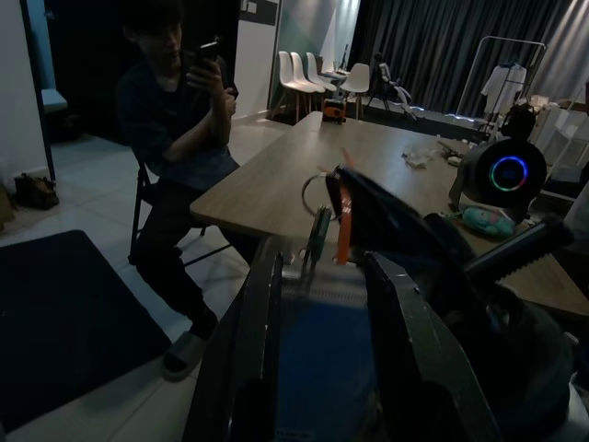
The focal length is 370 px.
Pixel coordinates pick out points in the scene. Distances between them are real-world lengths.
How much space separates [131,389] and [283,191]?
738 mm

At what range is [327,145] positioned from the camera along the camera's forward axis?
1.174 metres

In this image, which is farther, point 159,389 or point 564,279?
point 159,389

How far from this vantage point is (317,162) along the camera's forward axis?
1023mm

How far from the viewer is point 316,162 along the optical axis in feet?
3.349

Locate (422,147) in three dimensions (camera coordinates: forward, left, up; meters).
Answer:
(1.290, -0.445, 0.256)

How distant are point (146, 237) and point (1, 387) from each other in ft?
1.836

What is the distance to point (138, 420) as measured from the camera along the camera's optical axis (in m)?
0.977

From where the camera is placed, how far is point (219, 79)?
1203mm

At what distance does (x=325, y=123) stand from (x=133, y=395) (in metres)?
1.108

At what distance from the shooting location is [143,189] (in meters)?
1.349

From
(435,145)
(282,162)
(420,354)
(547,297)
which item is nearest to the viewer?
(420,354)

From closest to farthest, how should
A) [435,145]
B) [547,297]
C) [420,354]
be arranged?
1. [420,354]
2. [547,297]
3. [435,145]

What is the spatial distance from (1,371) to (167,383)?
1.478ft

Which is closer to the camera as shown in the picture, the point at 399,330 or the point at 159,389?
the point at 399,330

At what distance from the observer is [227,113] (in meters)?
1.349

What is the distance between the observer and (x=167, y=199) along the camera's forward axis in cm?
116.3

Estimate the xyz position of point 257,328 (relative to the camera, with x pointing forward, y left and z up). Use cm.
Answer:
(7.2, 0.8, -2.1)

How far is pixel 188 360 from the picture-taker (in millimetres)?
1121

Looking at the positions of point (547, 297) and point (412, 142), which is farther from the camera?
point (412, 142)

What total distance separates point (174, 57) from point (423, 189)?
0.956 m

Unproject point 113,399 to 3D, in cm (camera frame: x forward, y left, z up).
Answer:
(101.0, 50.5, -49.4)

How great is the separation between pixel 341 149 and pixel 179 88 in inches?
25.53
